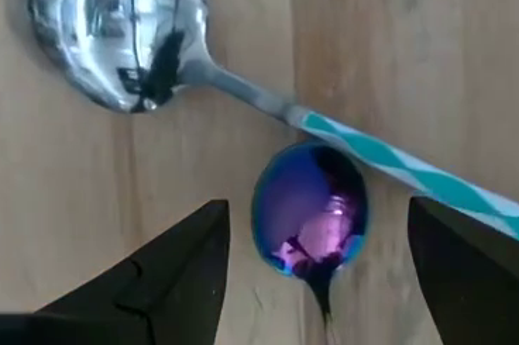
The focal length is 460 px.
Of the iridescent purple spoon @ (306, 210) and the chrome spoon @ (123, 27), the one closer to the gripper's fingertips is the iridescent purple spoon.
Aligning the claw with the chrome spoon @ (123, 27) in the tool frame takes 46 mm to the left and 42 mm up.
